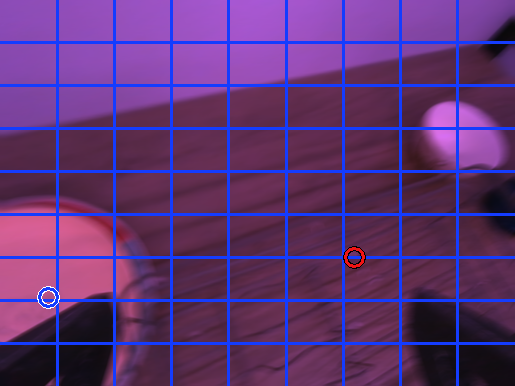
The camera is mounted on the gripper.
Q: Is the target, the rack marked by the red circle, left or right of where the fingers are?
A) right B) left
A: A
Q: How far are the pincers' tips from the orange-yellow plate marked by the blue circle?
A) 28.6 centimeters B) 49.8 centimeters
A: A
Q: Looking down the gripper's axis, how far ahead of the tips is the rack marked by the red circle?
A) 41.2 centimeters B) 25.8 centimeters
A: B
